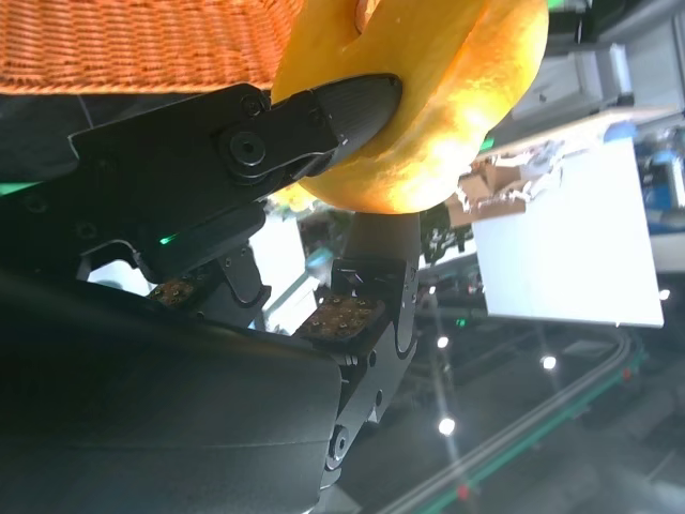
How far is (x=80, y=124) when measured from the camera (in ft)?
2.496

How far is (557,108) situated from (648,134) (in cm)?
58.7

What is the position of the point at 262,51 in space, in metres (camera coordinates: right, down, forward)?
(-0.089, -0.213, 0.432)

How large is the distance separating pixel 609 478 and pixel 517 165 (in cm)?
231.8

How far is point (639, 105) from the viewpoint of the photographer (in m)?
1.772

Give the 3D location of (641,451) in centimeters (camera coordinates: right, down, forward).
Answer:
(211.2, 140.5, 295.8)

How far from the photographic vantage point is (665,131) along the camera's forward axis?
2024 mm

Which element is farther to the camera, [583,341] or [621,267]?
[583,341]

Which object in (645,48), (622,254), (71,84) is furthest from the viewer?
(622,254)

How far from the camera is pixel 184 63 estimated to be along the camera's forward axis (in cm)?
39.4

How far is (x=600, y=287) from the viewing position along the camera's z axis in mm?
2131

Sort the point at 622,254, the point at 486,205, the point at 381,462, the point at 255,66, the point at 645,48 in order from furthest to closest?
1. the point at 381,462
2. the point at 486,205
3. the point at 622,254
4. the point at 645,48
5. the point at 255,66

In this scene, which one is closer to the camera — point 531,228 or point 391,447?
point 531,228

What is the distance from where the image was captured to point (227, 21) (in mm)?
408

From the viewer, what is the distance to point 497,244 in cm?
258.9

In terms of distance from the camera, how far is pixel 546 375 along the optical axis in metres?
3.794

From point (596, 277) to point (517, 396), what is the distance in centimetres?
189.3

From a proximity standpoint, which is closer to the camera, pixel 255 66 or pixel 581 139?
pixel 255 66

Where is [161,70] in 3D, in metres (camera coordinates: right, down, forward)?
(-0.173, -0.173, 0.383)

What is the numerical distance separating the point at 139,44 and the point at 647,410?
4.103 meters

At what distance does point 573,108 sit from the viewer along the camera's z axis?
1799 millimetres

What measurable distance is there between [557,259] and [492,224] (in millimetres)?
439

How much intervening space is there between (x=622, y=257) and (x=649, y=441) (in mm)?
1909
